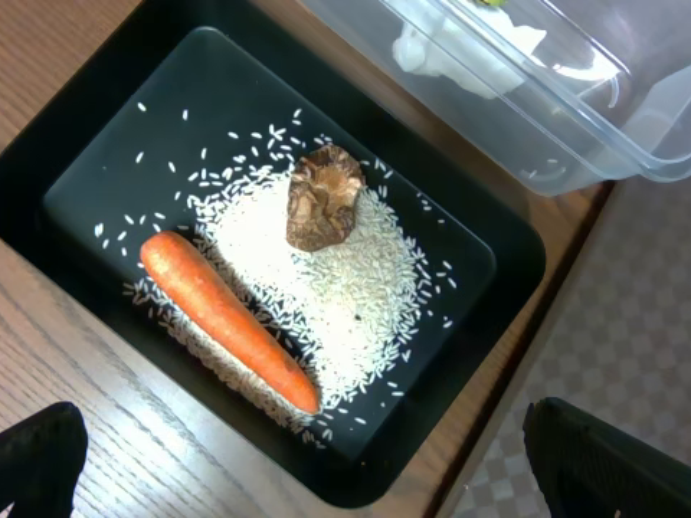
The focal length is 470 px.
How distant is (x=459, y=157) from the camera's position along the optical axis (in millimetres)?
309

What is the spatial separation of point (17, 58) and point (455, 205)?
287mm

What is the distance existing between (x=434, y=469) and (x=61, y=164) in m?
0.291

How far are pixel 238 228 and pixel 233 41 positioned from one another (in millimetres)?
121

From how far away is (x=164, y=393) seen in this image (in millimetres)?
270

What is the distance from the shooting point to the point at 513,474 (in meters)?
0.293

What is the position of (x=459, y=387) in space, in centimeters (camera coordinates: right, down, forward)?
(6.1, 7.0, 25.8)

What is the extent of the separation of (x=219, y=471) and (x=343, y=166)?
195 mm

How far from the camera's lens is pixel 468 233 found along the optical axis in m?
0.302

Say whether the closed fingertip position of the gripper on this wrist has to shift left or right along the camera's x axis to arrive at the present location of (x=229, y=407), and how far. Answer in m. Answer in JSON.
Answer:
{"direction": "left", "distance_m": 0.059}

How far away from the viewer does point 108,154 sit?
0.275 metres

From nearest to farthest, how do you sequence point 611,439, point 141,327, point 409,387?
point 611,439 → point 141,327 → point 409,387

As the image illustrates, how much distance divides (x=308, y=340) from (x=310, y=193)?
88mm

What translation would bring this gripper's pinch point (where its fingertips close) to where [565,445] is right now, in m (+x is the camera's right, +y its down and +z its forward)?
(0.048, 0.000, -0.008)

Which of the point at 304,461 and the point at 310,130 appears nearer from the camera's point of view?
the point at 304,461

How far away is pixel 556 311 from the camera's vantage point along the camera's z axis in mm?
306

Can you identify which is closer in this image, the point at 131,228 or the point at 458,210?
the point at 131,228

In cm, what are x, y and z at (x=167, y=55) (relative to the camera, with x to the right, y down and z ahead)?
(-11.3, -12.9, 28.7)

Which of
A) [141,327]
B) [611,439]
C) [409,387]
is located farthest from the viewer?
[409,387]

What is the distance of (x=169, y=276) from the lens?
24.6cm

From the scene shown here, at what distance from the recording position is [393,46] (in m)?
0.281

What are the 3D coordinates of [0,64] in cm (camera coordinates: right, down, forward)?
(-21.5, -12.2, 27.2)

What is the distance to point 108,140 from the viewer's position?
276 mm

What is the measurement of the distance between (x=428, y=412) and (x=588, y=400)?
0.113 metres

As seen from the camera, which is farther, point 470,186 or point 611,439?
point 470,186

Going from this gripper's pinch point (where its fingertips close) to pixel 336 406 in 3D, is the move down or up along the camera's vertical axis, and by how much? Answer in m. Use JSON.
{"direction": "down", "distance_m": 0.055}

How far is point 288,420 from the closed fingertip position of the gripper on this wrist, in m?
0.194
